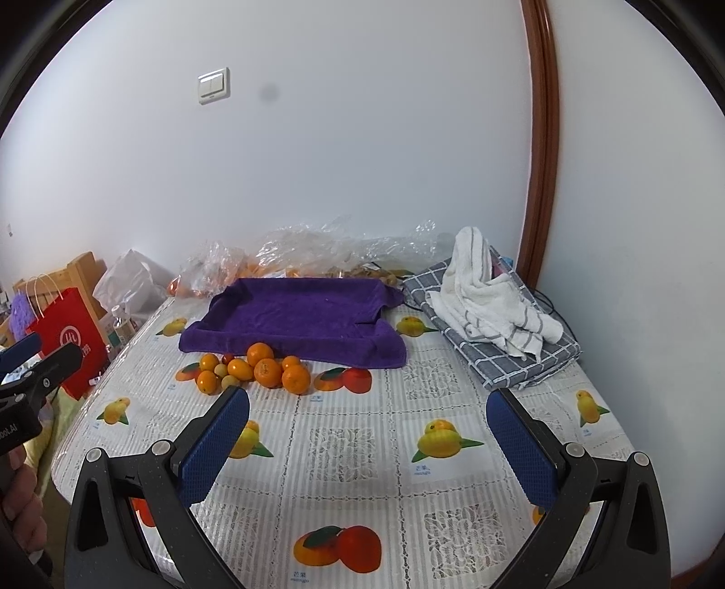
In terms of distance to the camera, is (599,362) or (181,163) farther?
(181,163)

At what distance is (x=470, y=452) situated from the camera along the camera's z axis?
10.90 inches

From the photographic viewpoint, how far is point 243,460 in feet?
0.882

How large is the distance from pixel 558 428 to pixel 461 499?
0.565ft

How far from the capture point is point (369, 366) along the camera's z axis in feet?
1.339

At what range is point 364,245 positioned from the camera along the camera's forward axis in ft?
1.897

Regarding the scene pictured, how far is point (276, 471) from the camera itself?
26.2cm

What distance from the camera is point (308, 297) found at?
0.582 metres

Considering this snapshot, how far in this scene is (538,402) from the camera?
334 mm

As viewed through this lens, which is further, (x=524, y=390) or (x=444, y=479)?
(x=524, y=390)

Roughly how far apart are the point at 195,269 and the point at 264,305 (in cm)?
22.3

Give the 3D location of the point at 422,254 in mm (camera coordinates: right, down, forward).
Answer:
(114, -114, 572)

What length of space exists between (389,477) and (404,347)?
205mm

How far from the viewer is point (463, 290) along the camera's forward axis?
46.9cm

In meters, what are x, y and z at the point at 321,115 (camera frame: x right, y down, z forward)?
(-0.103, -0.433, 0.513)

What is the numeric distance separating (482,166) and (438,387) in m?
0.525

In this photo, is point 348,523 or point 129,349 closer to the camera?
point 348,523
